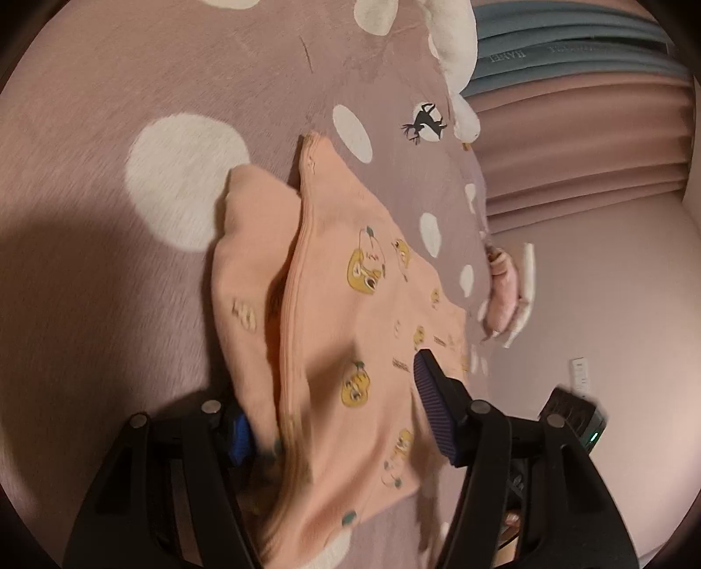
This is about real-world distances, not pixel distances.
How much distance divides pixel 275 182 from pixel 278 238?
2.9 centimetres

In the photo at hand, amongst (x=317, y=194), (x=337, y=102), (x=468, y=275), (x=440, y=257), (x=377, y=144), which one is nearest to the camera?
(x=317, y=194)

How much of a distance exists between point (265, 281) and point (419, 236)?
0.910ft

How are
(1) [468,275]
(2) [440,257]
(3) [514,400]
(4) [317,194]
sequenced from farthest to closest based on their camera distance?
1. (3) [514,400]
2. (1) [468,275]
3. (2) [440,257]
4. (4) [317,194]

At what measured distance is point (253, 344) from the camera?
0.095m

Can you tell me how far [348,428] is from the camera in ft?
0.396

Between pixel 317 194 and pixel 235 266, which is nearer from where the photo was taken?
pixel 235 266

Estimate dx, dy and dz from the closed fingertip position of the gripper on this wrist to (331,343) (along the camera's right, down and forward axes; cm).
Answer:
(-0.9, -0.7, 0.1)

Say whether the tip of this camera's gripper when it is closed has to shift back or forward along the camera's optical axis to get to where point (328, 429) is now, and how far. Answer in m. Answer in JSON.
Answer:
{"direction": "back", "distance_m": 0.022}

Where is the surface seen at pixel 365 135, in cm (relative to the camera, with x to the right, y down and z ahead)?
(1.6, -16.0, 25.2)

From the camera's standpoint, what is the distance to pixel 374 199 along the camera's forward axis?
211 mm

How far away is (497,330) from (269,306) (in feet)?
2.347

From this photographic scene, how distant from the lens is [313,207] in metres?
0.135

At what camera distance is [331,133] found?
20.1cm

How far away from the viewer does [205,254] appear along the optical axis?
0.098m

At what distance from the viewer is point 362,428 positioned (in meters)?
0.129

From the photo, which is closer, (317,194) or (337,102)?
(317,194)

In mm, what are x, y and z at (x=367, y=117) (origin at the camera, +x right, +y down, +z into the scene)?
(19, -190, 259)

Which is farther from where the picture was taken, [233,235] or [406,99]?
[406,99]

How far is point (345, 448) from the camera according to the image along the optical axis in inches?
4.48

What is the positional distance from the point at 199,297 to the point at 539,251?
166.3 cm

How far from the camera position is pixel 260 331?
0.100m

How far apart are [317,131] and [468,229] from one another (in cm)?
38.9

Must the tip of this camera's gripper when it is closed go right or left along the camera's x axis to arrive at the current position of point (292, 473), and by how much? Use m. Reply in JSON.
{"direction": "left", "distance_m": 0.021}

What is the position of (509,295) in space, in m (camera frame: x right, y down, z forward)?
(0.410, 0.022, 0.606)

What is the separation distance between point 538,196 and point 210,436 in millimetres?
1677

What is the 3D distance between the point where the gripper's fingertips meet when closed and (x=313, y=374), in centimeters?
2.2
